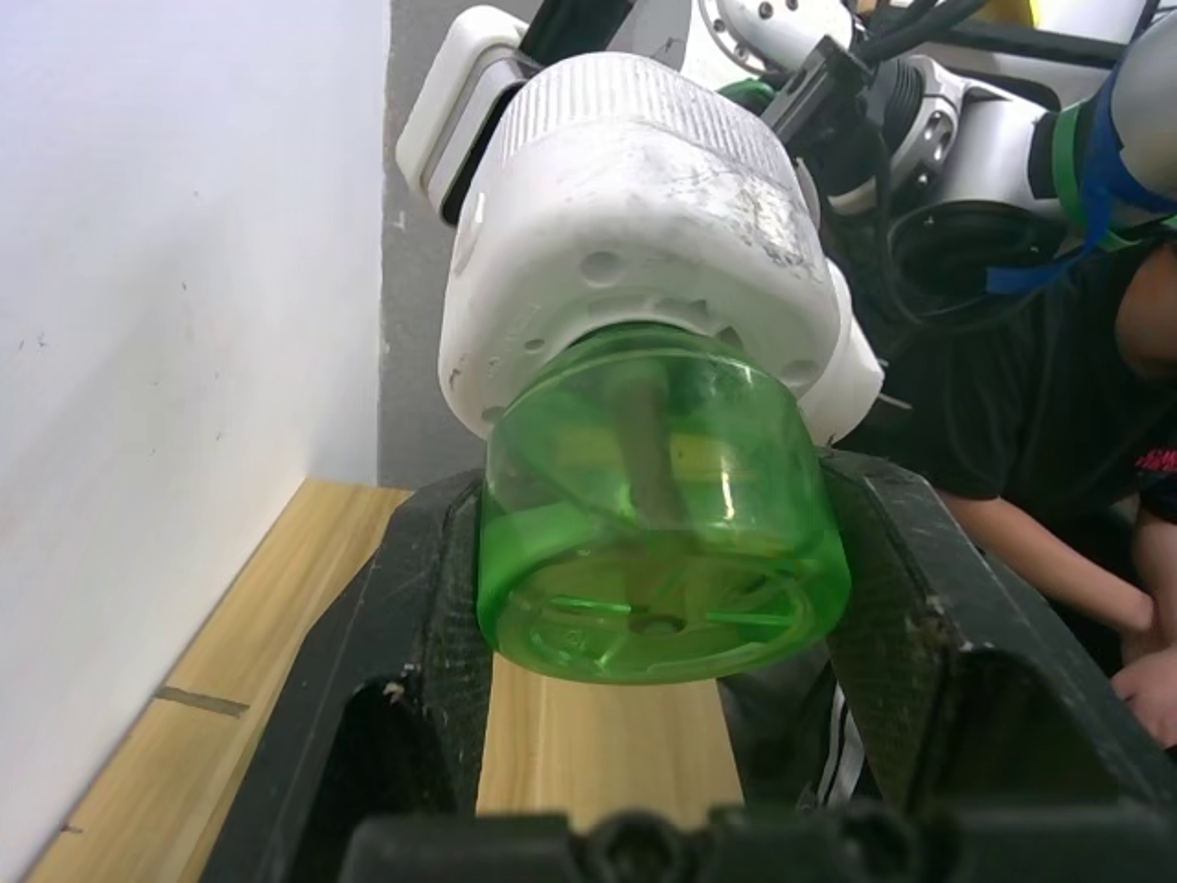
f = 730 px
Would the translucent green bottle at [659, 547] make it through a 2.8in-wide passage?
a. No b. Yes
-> b
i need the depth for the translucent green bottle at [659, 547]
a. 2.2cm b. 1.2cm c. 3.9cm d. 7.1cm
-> d
